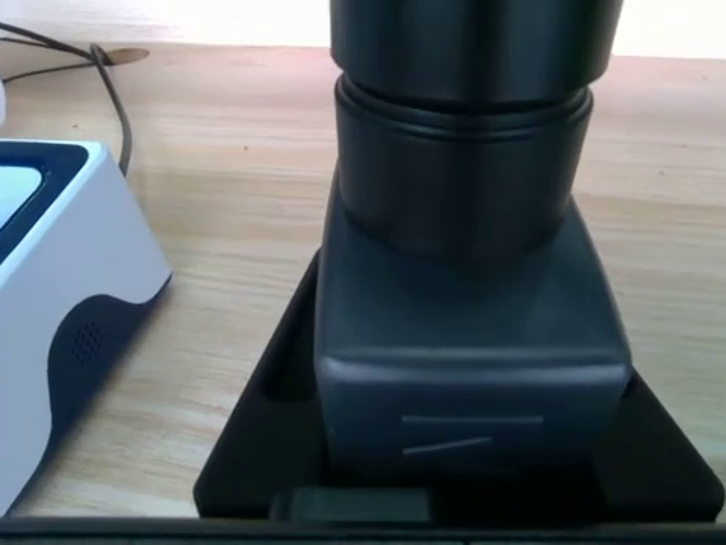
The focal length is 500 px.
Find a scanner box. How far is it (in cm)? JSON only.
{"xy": [3, 288], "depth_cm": 13.8}
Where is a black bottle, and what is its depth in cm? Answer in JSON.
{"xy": [459, 303], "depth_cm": 6.5}
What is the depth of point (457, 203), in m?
0.064
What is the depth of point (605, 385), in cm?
6.0
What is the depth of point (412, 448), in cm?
6.6
